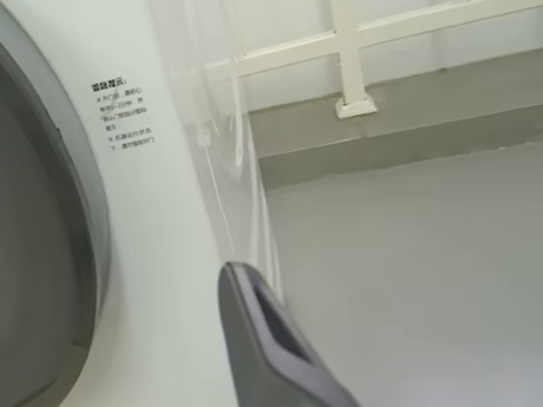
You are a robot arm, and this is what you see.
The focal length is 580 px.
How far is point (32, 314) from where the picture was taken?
I'd estimate 15 in.
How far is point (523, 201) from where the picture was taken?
I'd estimate 41 in.
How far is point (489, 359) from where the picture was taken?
I'd estimate 31 in.
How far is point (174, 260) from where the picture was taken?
I'd estimate 16 in.
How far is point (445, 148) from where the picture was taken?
I'd estimate 47 in.
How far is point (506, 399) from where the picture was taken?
I'd estimate 29 in.
